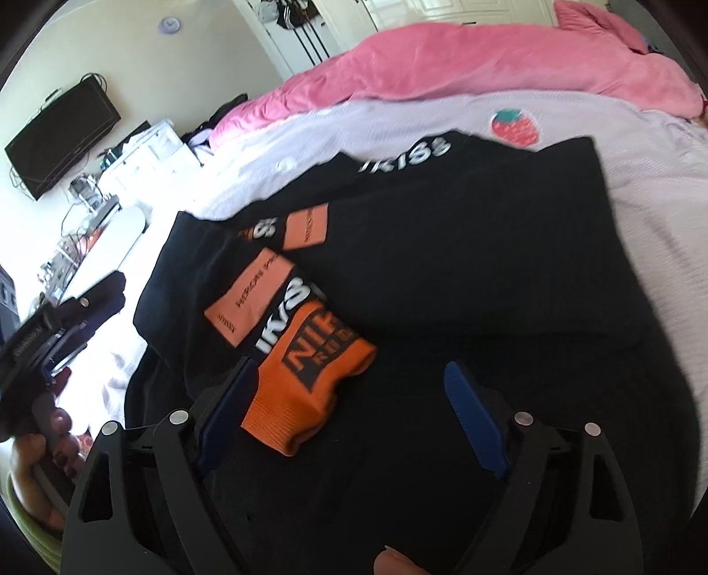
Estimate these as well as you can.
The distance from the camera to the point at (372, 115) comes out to 36 cm.
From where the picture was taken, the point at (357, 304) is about 16 cm away.
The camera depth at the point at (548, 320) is 11 cm.
